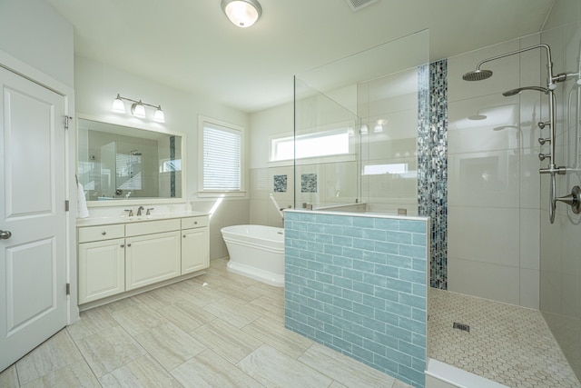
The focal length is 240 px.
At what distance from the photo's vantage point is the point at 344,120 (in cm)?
248

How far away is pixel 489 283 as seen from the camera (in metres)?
2.55

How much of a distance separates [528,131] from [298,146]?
7.39 ft

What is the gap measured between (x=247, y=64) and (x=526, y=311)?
398cm

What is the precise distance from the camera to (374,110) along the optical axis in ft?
7.09

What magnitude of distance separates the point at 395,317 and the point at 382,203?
0.77 metres

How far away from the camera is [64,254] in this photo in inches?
82.2

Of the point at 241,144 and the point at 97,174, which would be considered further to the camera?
the point at 241,144

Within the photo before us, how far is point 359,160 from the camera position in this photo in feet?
7.25

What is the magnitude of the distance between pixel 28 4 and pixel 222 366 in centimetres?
301

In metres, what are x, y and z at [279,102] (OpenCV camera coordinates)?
(-0.20, -1.60, 4.16)

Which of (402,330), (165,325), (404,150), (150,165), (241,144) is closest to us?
(402,330)

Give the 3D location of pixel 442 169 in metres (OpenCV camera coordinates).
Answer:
(1.77, -0.29, 2.78)

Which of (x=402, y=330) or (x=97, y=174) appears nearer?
(x=402, y=330)

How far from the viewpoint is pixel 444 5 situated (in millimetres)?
1970

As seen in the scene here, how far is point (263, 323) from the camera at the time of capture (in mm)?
2174

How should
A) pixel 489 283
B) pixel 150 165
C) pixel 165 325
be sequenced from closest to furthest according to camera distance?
pixel 165 325 < pixel 489 283 < pixel 150 165

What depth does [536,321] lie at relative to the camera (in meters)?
2.14

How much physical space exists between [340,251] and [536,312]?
7.20 ft

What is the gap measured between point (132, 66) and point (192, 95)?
3.08 feet

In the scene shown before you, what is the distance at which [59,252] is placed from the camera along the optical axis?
2.04 m

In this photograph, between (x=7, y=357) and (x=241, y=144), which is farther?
(x=241, y=144)

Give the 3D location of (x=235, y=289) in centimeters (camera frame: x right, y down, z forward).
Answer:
(-67, 116, 291)
